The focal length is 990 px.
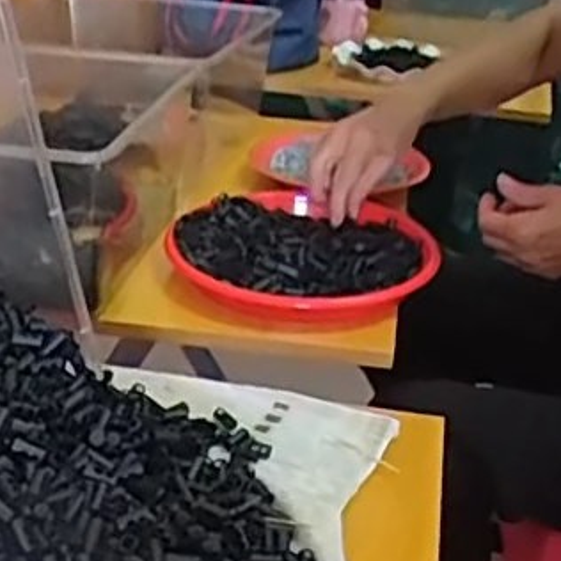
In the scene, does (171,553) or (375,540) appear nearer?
(171,553)

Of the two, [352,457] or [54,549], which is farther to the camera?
[352,457]

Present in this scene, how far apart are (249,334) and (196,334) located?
1.73 inches

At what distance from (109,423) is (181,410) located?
0.102m

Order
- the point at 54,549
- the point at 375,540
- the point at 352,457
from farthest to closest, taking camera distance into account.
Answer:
the point at 375,540 → the point at 352,457 → the point at 54,549

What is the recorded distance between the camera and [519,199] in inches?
34.75

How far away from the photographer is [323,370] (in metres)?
0.801

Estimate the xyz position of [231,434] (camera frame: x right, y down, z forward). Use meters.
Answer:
(-0.032, 0.102, 0.648)

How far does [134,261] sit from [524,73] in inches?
21.15

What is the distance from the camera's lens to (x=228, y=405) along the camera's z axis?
0.690 meters

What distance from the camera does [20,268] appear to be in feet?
2.674

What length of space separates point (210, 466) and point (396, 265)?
0.327 meters

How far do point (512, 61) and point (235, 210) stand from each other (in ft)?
1.319

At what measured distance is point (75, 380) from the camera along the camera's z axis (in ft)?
1.917

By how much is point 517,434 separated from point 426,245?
0.607 ft

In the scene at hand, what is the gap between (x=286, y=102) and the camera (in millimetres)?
1486

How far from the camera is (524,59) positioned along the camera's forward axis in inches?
44.67

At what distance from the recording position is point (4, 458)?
51.5 centimetres

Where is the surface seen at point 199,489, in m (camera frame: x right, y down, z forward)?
(-0.048, 0.125, 0.583)

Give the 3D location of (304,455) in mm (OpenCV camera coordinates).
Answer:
(16, 115, 645)

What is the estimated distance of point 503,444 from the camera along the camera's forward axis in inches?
32.71

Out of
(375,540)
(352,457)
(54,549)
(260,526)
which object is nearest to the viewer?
(54,549)
